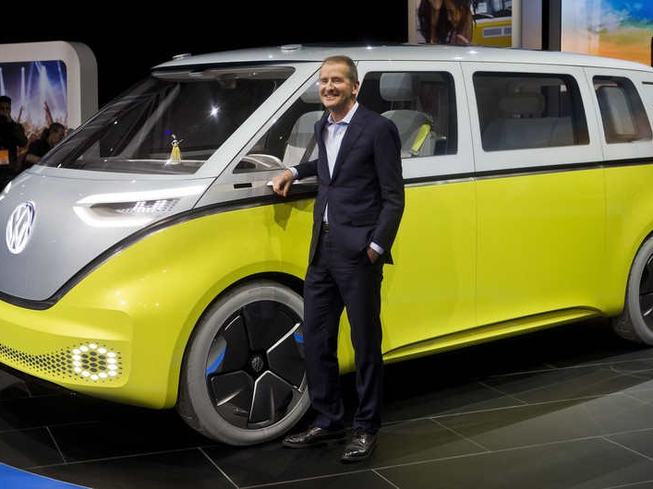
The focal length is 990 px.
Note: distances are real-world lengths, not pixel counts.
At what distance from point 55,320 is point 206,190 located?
79 cm

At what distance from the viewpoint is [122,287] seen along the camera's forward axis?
384 cm

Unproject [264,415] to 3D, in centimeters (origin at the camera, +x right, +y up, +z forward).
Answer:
(-27, -74, 426)

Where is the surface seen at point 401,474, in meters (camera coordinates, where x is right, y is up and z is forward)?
(0.30, -0.91, 3.91)

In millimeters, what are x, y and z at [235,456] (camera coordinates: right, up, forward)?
(-378, -884, 4129)

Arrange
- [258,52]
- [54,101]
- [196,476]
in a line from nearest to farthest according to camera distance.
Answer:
[196,476], [258,52], [54,101]

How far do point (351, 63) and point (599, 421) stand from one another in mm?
2036

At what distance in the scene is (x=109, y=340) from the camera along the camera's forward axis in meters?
3.83

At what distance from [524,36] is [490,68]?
506 centimetres

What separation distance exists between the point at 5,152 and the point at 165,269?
19.6 ft

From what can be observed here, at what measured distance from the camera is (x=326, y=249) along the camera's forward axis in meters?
4.02

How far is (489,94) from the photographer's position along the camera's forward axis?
4.93 metres

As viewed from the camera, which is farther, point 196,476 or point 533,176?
point 533,176

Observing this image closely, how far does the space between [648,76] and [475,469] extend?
9.91 feet

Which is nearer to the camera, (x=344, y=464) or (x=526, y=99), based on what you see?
(x=344, y=464)

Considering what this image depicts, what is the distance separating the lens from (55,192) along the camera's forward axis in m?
4.17

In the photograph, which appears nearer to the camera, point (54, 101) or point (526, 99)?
point (526, 99)

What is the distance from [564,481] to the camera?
3827mm

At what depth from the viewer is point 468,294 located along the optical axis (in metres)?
4.79

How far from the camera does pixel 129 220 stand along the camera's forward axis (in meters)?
3.90

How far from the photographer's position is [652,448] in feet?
13.8

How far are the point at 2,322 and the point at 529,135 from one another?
2.75m

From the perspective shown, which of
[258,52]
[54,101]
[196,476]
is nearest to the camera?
[196,476]
